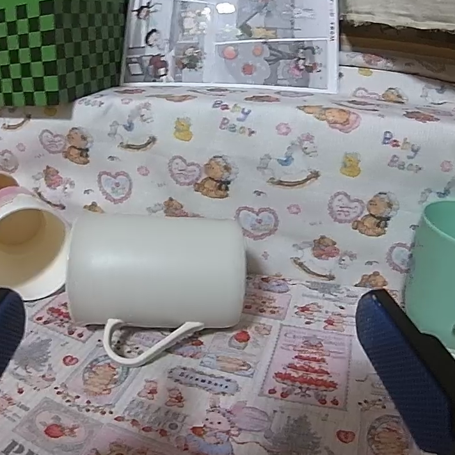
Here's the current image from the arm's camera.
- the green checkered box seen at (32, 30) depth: 30.0 cm.
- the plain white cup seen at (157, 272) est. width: 10.9 cm.
